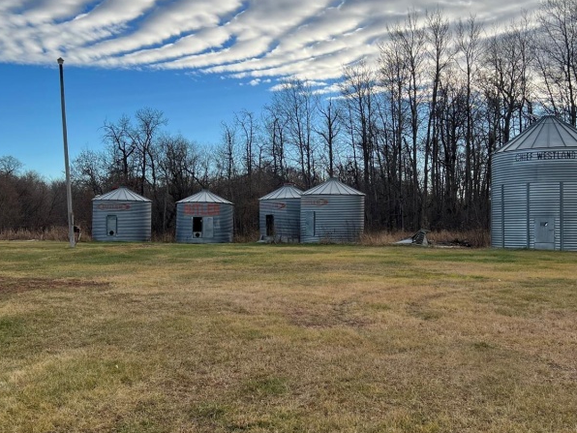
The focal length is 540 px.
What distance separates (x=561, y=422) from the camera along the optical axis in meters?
3.64

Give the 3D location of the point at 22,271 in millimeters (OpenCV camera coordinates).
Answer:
(-6669, 1388, 13766)

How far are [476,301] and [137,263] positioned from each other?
10.6 meters

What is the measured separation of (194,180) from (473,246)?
93.2 feet

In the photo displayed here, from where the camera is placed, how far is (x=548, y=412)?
12.6 ft

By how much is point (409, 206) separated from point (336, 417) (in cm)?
3825

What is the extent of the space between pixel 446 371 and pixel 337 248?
62.8ft

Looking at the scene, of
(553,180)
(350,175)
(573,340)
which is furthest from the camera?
(350,175)

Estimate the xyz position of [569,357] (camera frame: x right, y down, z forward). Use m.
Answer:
(2.78, 1.40, 5.24)

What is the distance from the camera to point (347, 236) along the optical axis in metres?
30.2

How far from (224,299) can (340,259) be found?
930cm

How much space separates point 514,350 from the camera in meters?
5.55

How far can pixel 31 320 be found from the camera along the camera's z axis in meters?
7.16

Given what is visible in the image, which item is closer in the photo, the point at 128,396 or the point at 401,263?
the point at 128,396

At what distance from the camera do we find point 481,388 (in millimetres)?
4355

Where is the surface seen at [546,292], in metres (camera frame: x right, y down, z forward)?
(4.57, 1.34, 9.39)

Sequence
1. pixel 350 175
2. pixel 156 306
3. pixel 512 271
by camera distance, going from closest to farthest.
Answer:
pixel 156 306 < pixel 512 271 < pixel 350 175

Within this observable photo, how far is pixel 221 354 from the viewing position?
549 centimetres

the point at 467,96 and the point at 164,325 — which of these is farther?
the point at 467,96

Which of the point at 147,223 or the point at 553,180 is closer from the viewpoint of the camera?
the point at 553,180

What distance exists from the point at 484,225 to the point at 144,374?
3349cm

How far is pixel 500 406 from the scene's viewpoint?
13.0ft

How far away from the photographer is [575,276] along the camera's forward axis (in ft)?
38.8
